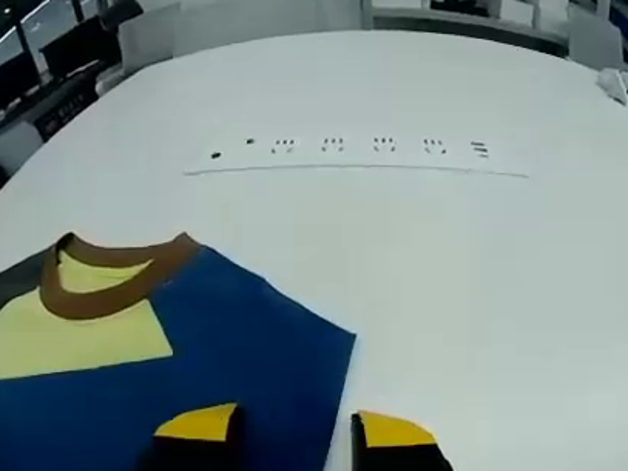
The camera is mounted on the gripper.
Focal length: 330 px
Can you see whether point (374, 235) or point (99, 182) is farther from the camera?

point (99, 182)

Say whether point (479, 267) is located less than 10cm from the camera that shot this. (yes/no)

no

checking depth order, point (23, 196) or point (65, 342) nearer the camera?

point (65, 342)

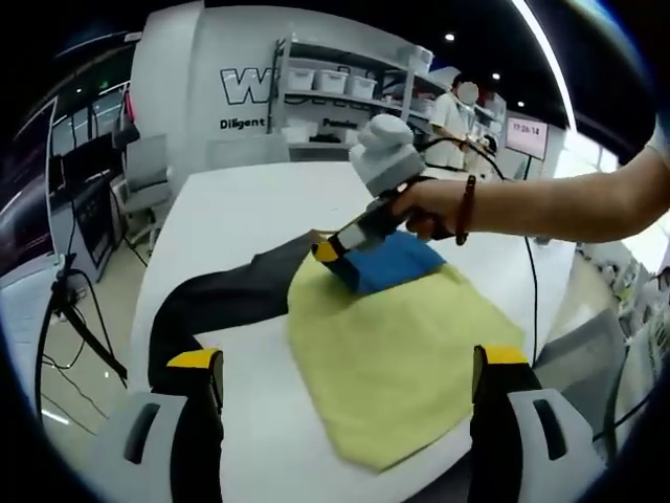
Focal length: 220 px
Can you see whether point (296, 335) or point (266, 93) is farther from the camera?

point (266, 93)

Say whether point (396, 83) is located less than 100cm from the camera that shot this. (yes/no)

no

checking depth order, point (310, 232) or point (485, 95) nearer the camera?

point (310, 232)

